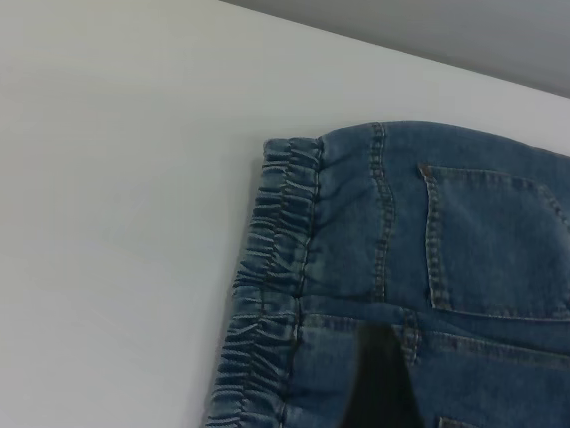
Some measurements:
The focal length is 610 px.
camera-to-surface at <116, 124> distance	16.6 inches.
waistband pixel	<268, 284>
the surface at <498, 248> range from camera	17.7 inches.
